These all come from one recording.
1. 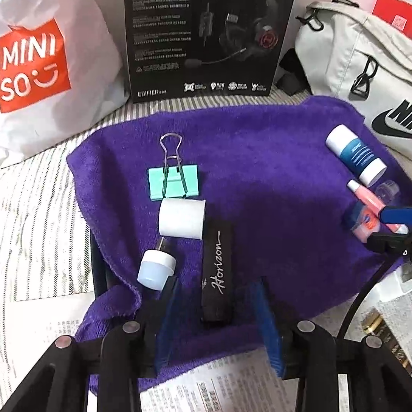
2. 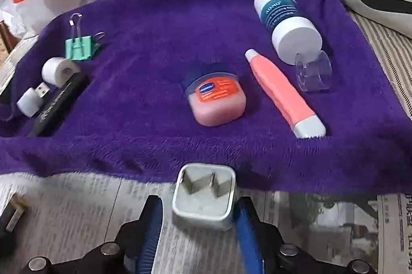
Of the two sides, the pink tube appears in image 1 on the right.
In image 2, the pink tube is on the right.
